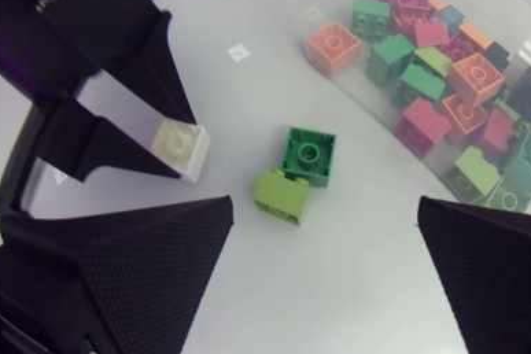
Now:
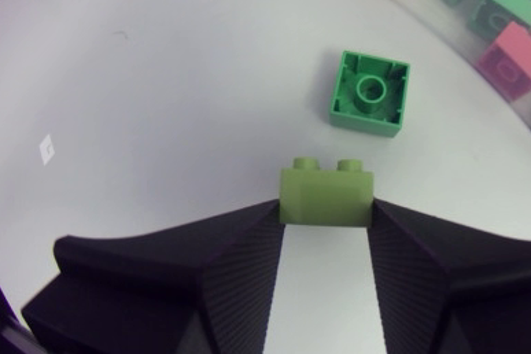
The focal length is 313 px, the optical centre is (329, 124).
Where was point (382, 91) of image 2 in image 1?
[316, 154]
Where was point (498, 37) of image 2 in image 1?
[405, 111]
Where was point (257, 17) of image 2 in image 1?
[234, 92]
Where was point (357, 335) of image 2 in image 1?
[298, 332]
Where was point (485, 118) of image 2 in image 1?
[400, 172]
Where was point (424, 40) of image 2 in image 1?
[356, 114]
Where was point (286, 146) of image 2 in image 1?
[249, 188]
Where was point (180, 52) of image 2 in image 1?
hidden
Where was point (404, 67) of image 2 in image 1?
[332, 137]
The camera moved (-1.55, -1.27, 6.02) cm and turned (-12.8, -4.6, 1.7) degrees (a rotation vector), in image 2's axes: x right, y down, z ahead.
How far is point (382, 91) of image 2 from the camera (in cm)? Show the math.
In image 1: (316, 154)
Lens distortion: small
With the camera's turn undone = (316, 154) rotated by (12.8, 4.6, -1.7) degrees = (341, 84)
Shift in x = 341 − 382 = -41 px
Pixels from centre = 341 − 329 = 12 px
Depth = (focal length × move right − pixels from centre × move ahead) / shift = (313 × (-1.55) − 12 × 6.02) / (-41) = (-485.15 − 72.24) / (-41) = -557.39 / (-41) = 13.6 cm
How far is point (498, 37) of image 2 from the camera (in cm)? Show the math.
In image 1: (405, 111)
Lens distortion: too large to triangulate
Estimated depth ≈ 12.7 cm
